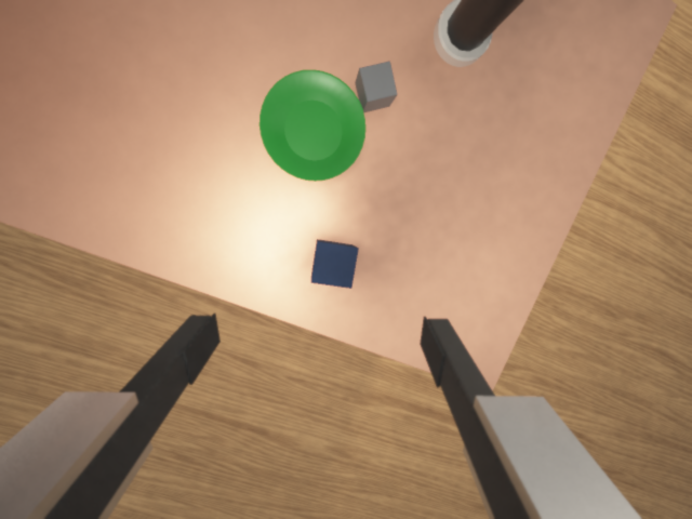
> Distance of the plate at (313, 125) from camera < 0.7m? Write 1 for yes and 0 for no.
1
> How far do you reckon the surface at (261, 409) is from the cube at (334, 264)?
Approximately 1.079m.
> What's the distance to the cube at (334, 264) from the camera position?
Maybe 0.421m.
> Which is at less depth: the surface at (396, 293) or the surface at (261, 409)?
The surface at (396, 293) is nearer.
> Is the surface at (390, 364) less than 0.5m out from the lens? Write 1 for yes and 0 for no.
0
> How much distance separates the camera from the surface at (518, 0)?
It's roughly 0.332m from the lens.
